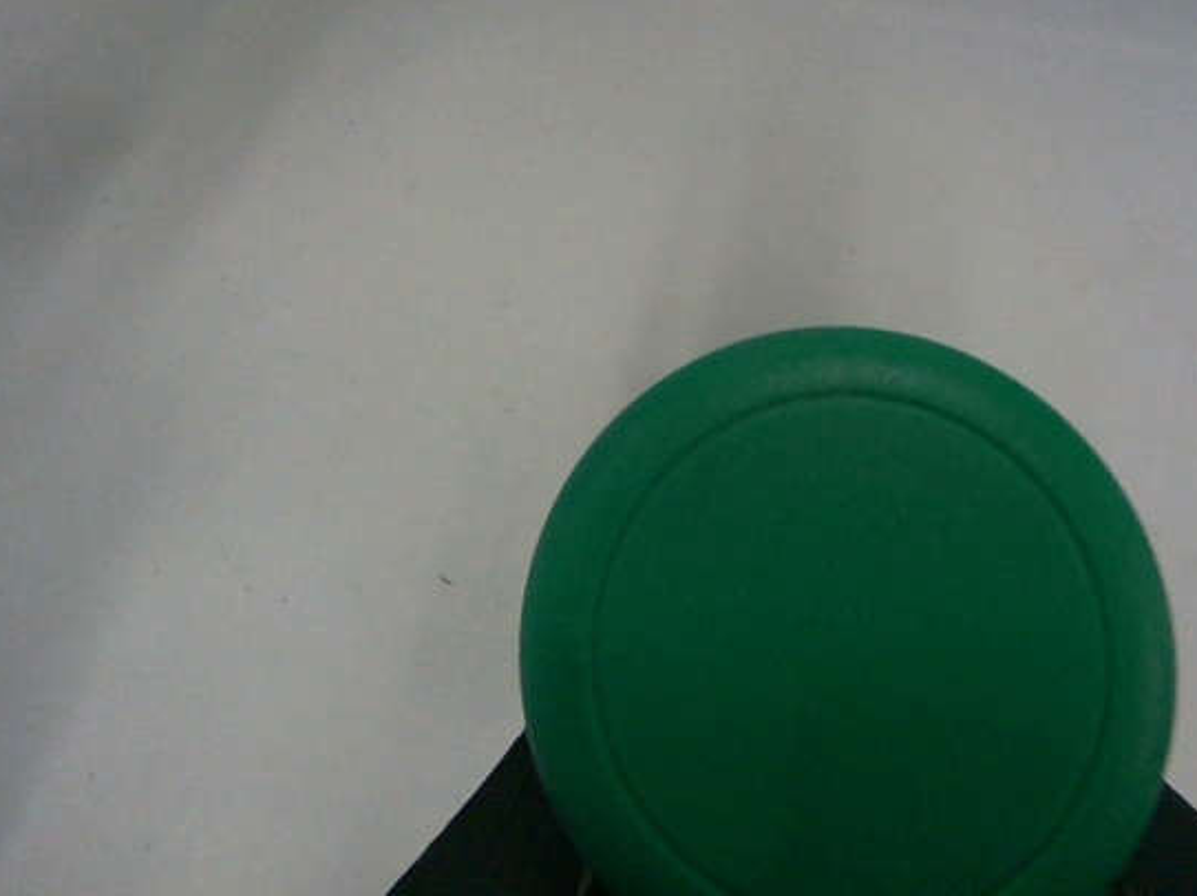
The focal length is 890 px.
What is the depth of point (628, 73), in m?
0.351
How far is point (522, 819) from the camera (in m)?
0.066
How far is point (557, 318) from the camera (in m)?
0.290
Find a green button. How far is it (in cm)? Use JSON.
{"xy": [851, 610], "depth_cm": 6.3}
